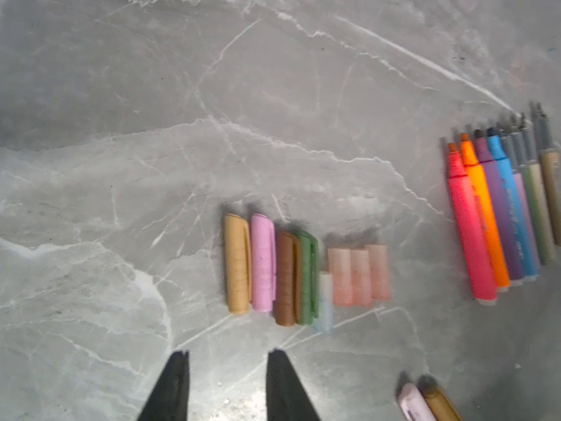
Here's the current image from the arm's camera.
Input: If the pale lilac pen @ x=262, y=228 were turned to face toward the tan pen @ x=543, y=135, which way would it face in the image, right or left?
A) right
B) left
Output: A
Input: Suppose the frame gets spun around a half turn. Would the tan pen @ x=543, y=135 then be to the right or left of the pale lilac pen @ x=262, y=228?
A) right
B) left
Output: B
